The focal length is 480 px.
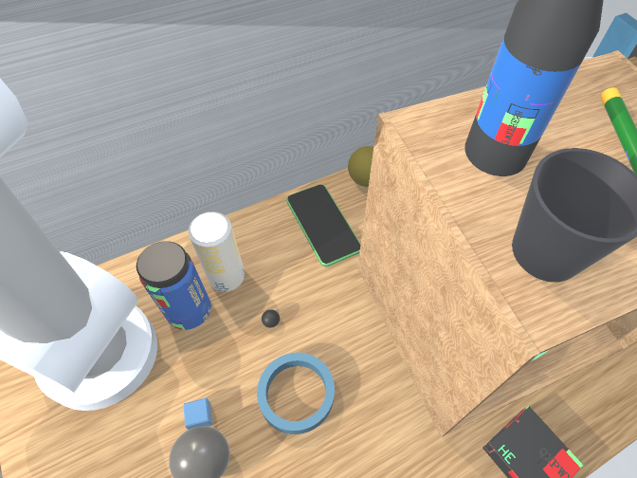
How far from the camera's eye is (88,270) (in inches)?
21.30

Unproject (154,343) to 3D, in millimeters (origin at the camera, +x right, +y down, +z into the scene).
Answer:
(-216, 139, 649)

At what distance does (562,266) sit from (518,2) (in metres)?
0.190

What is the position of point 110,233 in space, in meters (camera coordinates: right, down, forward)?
(-0.444, -0.011, 1.060)

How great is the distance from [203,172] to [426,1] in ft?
1.903

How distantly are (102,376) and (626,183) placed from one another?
601 mm

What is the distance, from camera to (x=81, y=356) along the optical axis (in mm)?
527

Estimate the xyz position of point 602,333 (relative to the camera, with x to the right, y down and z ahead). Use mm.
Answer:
(412, 137, 663)

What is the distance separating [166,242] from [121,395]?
0.663ft

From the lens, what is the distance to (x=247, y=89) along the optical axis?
36.40 inches

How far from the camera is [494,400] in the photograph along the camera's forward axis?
615 millimetres

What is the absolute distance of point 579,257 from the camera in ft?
1.045

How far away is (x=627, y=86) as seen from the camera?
492 millimetres

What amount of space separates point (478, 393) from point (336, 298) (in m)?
0.293

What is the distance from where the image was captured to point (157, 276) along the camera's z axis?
1.854 ft

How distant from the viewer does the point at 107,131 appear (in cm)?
86.0

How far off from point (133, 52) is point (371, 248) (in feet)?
1.607

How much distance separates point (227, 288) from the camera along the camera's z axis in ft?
2.293
